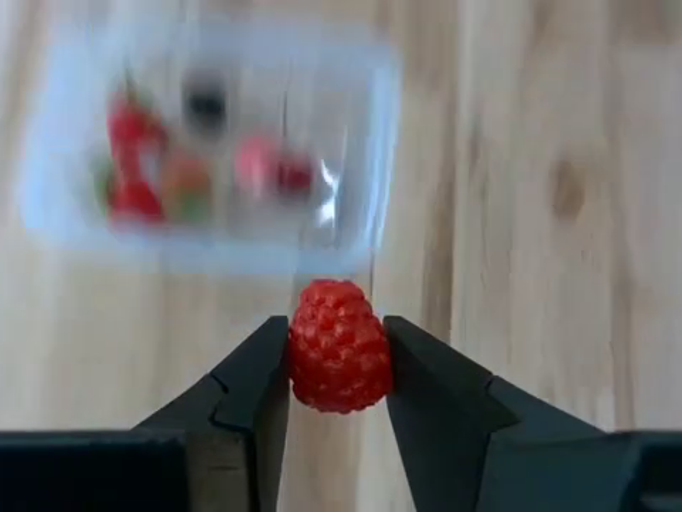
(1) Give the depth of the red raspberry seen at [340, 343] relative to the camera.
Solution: The depth is 91 millimetres.
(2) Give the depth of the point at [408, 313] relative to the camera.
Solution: The depth is 253 millimetres.
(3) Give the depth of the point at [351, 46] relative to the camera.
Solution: The depth is 281 millimetres.
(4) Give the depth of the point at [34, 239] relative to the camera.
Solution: The depth is 245 millimetres.
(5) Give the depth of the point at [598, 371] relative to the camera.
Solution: The depth is 256 millimetres.
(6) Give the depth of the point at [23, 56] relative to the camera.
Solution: The depth is 264 millimetres.
